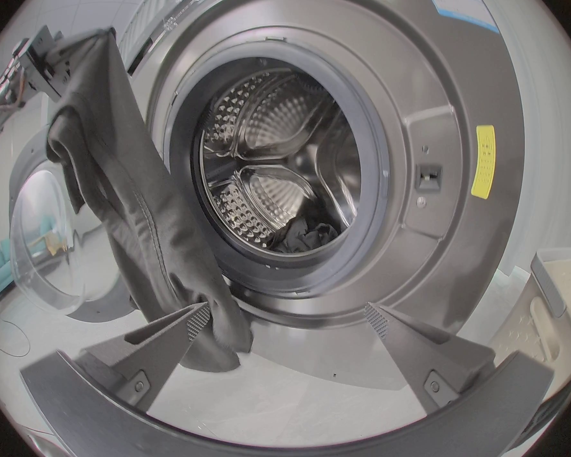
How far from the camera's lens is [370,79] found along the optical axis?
93 millimetres

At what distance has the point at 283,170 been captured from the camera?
0.46 m

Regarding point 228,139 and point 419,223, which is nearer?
point 419,223

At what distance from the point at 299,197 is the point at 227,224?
23.8cm

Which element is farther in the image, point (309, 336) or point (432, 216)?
point (309, 336)

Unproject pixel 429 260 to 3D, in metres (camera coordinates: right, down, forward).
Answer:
(0.135, 0.031, 0.126)

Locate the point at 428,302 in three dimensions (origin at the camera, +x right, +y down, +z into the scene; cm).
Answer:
(15.7, 8.3, 14.0)

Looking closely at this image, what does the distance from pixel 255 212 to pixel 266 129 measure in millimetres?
264

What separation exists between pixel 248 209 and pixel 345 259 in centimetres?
42.1

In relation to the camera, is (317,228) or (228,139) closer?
(317,228)

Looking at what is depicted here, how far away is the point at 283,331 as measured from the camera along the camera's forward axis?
279mm

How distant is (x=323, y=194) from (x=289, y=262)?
0.24 m

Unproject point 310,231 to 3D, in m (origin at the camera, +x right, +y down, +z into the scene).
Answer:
(0.060, 0.008, 0.401)

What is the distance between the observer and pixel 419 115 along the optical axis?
0.291 ft

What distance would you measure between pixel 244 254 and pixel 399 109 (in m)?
0.31

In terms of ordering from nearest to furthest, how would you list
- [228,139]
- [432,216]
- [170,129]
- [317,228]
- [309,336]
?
[432,216] < [170,129] < [309,336] < [317,228] < [228,139]

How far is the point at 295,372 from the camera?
360 mm

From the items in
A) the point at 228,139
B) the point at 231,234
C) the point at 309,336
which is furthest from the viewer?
the point at 228,139

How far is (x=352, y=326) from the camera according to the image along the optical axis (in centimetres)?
20.1

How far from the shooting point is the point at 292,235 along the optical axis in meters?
0.40

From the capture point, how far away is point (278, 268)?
26.6 centimetres

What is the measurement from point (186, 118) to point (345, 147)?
0.34 meters

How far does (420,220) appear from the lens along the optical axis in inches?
4.71
